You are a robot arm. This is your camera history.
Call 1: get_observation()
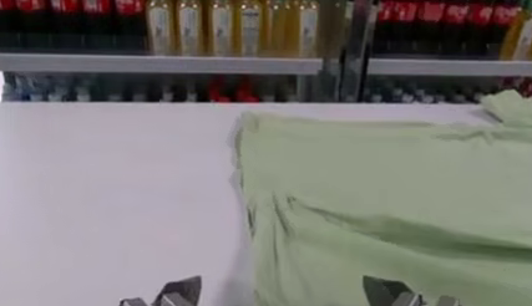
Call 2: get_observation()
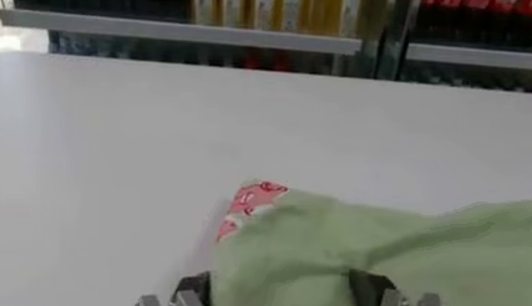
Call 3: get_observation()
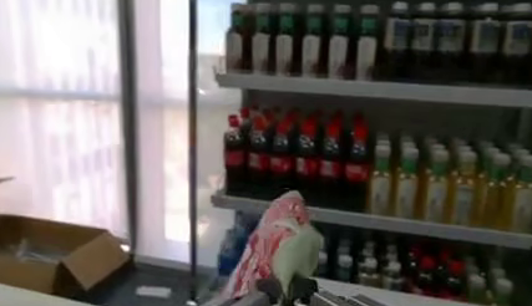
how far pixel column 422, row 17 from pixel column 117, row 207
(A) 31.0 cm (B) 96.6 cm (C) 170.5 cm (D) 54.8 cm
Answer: (C) 170.5 cm
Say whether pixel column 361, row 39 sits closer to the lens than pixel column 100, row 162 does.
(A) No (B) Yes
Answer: (B) Yes
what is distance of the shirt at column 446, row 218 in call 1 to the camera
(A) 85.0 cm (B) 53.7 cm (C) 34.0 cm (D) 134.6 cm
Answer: (C) 34.0 cm
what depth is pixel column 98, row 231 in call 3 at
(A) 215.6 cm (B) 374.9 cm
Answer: (A) 215.6 cm
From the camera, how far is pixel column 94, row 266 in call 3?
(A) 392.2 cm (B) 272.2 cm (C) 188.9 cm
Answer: (C) 188.9 cm
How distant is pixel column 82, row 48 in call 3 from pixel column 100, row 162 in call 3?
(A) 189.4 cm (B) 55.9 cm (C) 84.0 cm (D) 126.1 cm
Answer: (B) 55.9 cm
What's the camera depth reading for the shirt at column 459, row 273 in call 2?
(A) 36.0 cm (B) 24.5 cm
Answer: (B) 24.5 cm
